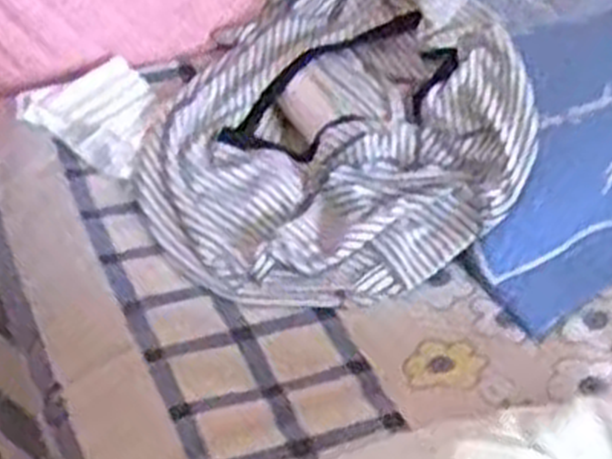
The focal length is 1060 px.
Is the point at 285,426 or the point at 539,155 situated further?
the point at 539,155

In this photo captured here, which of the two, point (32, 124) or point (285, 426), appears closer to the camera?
point (285, 426)

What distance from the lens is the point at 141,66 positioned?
1039 millimetres

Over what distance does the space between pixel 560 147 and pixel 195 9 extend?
0.41 m

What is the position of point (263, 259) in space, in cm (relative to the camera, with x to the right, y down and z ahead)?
(-3.3, 2.4, 84.7)

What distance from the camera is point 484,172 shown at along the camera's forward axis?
0.86 m

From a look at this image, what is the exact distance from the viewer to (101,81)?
100.6 cm

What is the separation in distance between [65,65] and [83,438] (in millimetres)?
418

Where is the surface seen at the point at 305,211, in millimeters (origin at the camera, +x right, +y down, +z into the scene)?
(-1, -15, 881)

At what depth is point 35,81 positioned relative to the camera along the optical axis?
102.4cm

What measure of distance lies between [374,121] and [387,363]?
0.23 m

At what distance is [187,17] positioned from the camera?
3.506 feet

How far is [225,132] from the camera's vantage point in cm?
95.9

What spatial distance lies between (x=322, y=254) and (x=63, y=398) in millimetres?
225

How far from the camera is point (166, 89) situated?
3.318ft

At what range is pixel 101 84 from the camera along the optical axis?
100.4 cm

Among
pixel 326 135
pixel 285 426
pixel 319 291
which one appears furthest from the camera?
pixel 326 135

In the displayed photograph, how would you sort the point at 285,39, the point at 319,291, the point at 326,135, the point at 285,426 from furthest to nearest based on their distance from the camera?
the point at 285,39 > the point at 326,135 > the point at 319,291 > the point at 285,426

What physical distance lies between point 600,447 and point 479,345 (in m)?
0.22

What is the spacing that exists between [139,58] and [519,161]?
0.41 m

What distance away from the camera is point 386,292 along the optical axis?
825mm

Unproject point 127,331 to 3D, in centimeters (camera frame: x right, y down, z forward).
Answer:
(-13.4, 7.7, 81.1)
